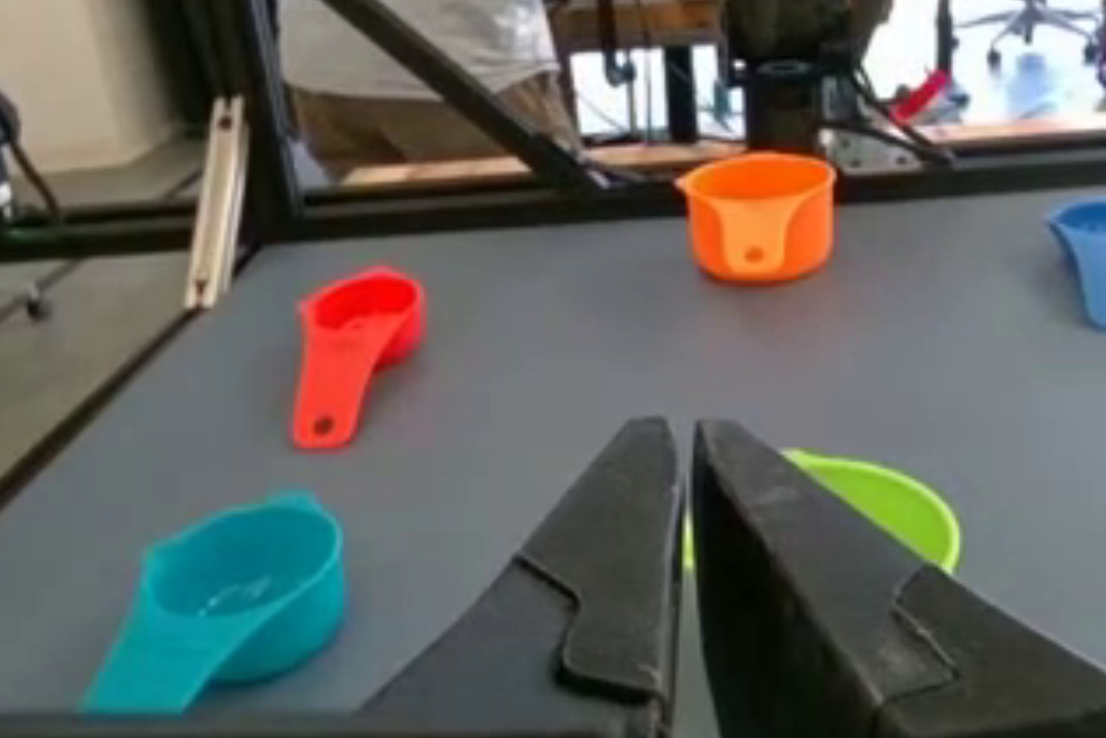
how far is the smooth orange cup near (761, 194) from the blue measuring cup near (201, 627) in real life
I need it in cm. about 44.4 centimeters
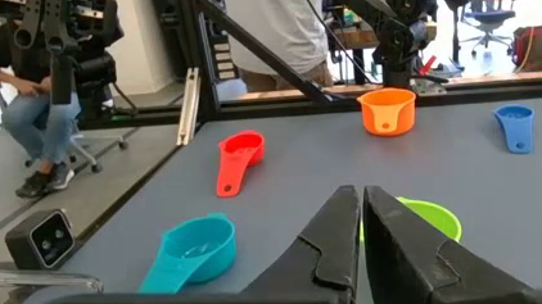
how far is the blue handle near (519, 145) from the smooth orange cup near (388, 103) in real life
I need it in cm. about 22.2 centimeters
